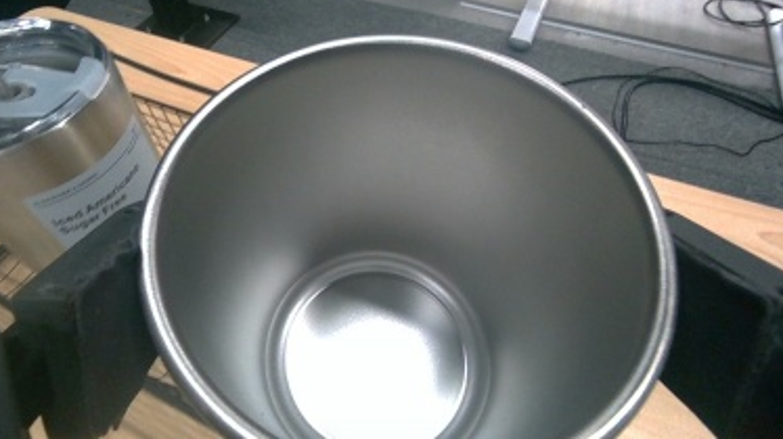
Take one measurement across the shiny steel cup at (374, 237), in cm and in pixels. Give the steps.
Physical size ≈ 7.9 cm
Edge pixels: (143, 235), (668, 240)
Size in pixels = √((668 - 143)² + (240 - 235)²) = 525 px
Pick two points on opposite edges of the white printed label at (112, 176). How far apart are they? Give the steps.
Physical size ≈ 5.7 cm
Edge pixels: (48, 226), (151, 147)
Size in pixels = √((151 - 48)² + (226 - 147)²) = 130 px
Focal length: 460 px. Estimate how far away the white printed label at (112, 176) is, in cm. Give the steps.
Depth = focal length · physical size / size in pixels = 460 · 5.7 / 130 = 20.2 cm
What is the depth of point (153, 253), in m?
0.067
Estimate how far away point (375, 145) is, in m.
0.100
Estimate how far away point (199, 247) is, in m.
0.083
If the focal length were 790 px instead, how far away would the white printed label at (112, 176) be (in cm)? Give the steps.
Depth = focal length · physical size / size in pixels = 790 · 5.7 / 130 = 34.6 cm
